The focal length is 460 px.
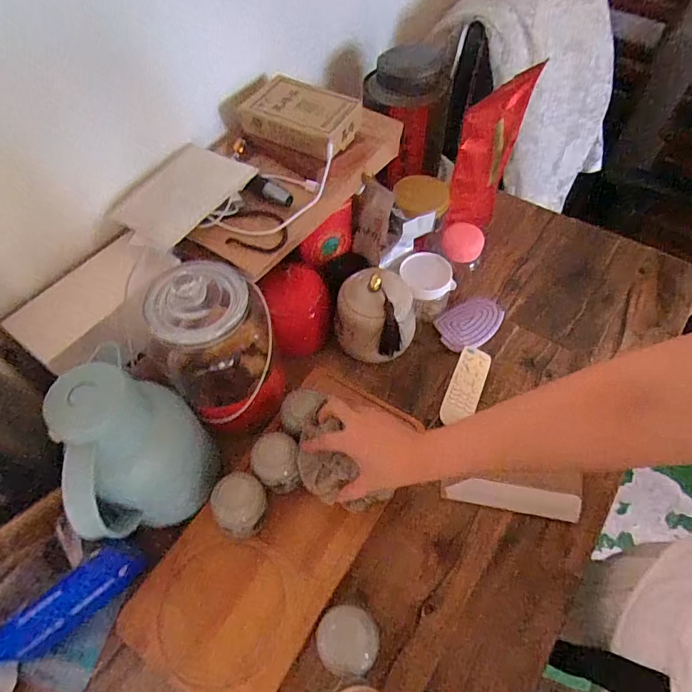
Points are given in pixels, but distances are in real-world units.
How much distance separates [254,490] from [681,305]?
28.89 inches

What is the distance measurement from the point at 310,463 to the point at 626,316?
584 mm

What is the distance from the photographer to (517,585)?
0.556 m

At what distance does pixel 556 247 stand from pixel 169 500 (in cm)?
75.7

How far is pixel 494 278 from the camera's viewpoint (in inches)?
31.47

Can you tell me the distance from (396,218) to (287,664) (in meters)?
0.603

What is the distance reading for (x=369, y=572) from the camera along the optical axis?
0.560 metres

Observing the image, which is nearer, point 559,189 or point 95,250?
point 95,250

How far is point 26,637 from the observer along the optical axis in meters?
0.473

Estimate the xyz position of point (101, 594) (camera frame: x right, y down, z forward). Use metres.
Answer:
(-0.278, 0.282, 0.523)

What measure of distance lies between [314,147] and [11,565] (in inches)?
23.46

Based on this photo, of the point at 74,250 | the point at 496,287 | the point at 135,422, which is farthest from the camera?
the point at 496,287

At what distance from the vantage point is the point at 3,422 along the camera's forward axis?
0.454 meters

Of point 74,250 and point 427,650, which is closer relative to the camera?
point 427,650

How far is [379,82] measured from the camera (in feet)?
2.522

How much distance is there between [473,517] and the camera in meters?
0.597

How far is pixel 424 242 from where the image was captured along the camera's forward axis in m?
0.737

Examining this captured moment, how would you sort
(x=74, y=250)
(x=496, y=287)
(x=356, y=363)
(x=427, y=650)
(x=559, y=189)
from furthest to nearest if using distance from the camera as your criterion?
(x=559, y=189) → (x=496, y=287) → (x=356, y=363) → (x=74, y=250) → (x=427, y=650)

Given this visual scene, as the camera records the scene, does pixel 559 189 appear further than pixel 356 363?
Yes

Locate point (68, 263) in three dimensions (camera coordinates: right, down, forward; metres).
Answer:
(-0.349, -0.104, 0.579)

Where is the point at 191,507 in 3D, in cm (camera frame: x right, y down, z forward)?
(-19.4, 20.2, 57.5)

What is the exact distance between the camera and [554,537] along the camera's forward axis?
576mm

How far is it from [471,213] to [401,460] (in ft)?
1.723
